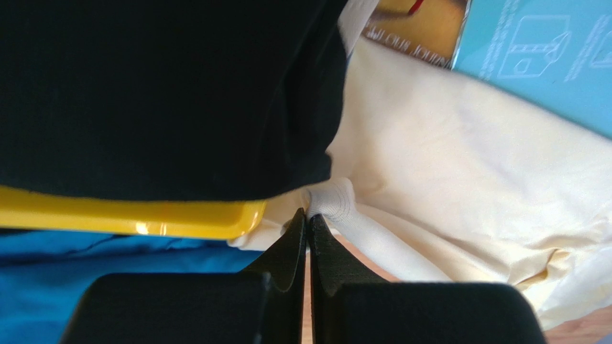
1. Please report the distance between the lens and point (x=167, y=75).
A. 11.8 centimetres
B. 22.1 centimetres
A.
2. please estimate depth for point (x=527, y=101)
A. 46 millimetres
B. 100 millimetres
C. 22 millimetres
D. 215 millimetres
D.
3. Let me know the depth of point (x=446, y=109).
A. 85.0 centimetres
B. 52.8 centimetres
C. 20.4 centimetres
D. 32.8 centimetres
C.
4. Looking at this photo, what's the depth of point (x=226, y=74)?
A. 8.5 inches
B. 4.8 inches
B.
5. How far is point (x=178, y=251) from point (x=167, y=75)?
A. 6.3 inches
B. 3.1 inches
A.
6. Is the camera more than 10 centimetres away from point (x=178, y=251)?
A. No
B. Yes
B.
